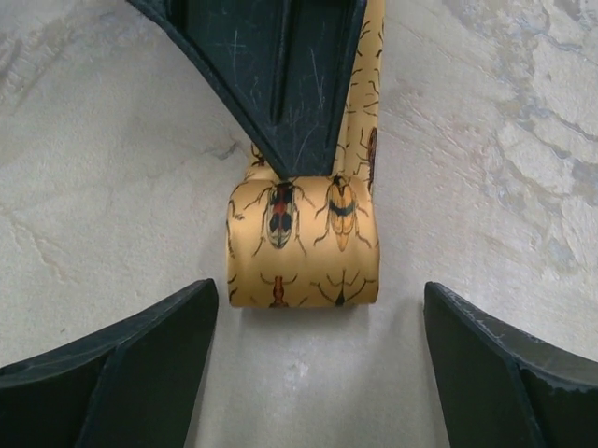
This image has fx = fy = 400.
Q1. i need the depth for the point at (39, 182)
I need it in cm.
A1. 18.2cm

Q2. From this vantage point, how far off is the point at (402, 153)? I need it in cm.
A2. 18.4cm

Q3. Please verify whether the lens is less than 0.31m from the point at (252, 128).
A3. Yes

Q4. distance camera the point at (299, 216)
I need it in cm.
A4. 12.3cm

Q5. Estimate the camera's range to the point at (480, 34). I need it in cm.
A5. 21.8cm

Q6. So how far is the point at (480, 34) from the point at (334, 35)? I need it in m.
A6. 0.136m

